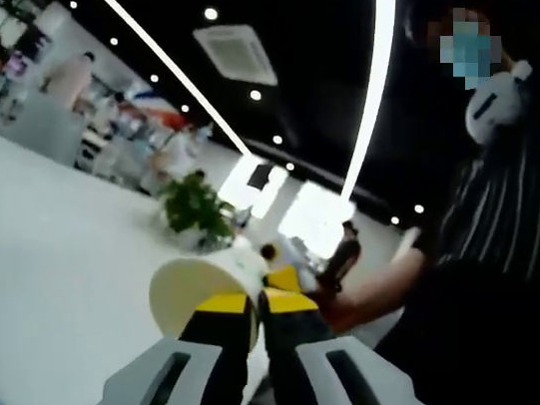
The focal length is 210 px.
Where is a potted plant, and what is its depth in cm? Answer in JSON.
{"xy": [193, 205], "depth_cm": 80.1}
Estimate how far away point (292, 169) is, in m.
5.783
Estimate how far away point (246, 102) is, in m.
3.943
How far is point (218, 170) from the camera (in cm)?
629.2
